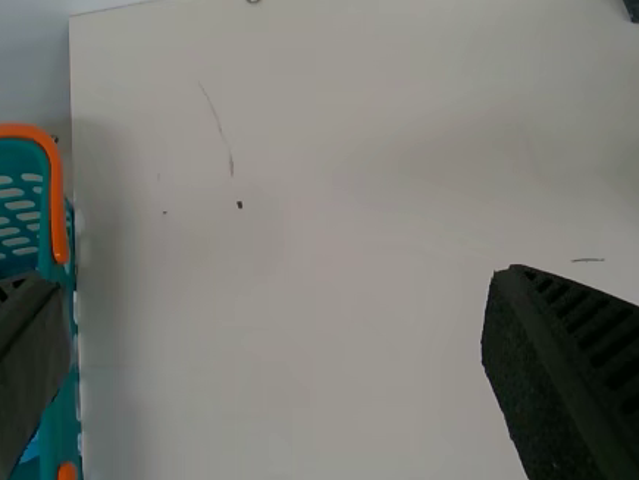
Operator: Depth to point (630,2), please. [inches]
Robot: approximately 18.8 inches
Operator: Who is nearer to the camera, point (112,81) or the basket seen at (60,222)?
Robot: the basket seen at (60,222)
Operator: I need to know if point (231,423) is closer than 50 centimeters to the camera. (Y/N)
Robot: Y
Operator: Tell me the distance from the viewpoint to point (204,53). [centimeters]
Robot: approximately 49.1 centimeters
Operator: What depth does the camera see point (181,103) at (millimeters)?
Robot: approximately 473 millimeters
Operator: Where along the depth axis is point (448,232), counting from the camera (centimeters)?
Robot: approximately 42.0 centimeters
